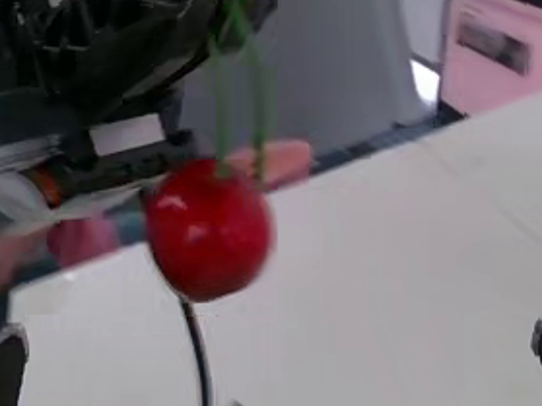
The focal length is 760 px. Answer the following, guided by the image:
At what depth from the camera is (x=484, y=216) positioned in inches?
22.32

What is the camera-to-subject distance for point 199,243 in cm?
14.5

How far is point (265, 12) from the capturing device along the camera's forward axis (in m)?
0.165

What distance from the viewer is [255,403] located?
0.453 m

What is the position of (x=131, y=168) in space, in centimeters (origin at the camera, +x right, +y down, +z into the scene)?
(-3.3, -0.8, 17.8)

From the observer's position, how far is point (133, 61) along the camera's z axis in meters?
0.155

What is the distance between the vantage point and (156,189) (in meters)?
0.151

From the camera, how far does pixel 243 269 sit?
14.9 cm

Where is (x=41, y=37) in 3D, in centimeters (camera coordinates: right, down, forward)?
(-5.1, -3.7, 17.1)

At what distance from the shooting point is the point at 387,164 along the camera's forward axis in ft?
2.272

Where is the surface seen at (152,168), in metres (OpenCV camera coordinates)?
(-0.028, -0.008, 0.181)

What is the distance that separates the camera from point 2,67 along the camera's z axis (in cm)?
19.2
